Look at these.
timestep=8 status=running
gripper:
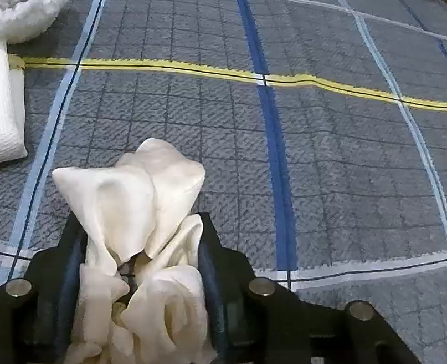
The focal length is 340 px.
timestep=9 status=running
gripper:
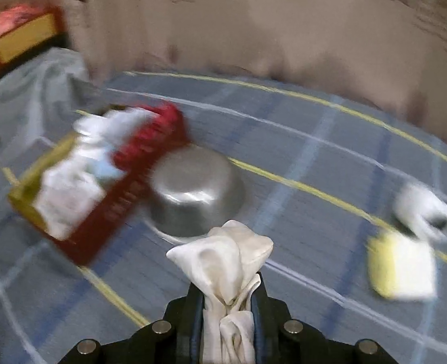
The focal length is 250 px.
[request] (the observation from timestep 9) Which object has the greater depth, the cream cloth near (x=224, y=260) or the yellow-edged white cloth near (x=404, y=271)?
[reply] the yellow-edged white cloth
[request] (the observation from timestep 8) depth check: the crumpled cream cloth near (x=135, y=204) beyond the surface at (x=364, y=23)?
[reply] no
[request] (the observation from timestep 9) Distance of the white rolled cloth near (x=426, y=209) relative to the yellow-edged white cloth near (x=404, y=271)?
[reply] 7.4cm
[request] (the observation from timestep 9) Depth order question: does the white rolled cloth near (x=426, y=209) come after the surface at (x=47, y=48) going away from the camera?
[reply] no
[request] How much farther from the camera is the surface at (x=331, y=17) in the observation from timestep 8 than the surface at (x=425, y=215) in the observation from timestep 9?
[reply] 5.4cm
